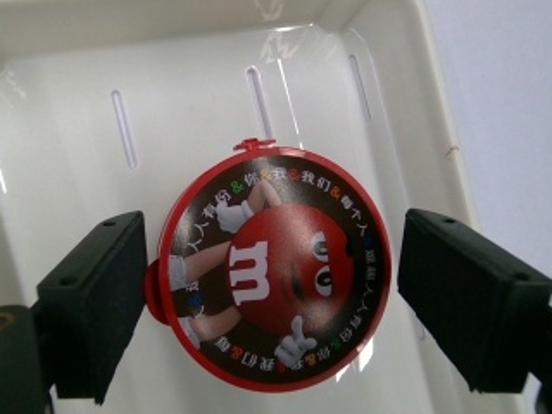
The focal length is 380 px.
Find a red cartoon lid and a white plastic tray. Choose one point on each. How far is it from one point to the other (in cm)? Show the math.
Red cartoon lid: at (269, 273), depth ≈ 8.3 cm
White plastic tray: at (64, 107), depth ≈ 16.0 cm
Difference in the image plane ≈ 10.0 cm
Depth difference = 16.0 − 8.3 = 7.7 cm
Total distance = √(difference in the image plane² + depth difference²) = √(10.0² + 7.7²) = 12.6 cm
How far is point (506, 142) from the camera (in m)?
0.218
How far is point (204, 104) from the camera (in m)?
0.175
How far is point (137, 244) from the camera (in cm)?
8.8
